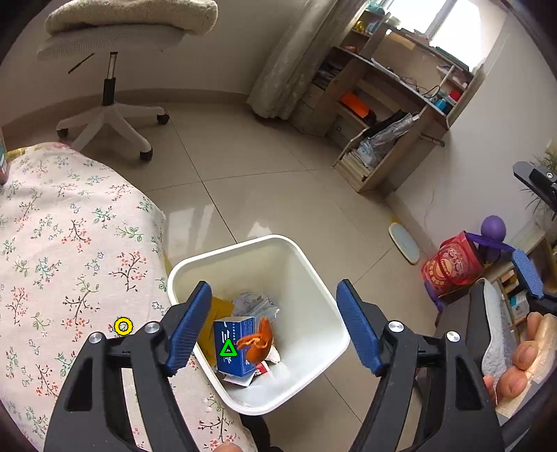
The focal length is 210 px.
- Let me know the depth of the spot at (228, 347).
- Its depth is about 326 millimeters.
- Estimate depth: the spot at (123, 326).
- 182 millimeters.
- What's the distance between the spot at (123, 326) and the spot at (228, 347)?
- Around 196 millimeters, point to point.
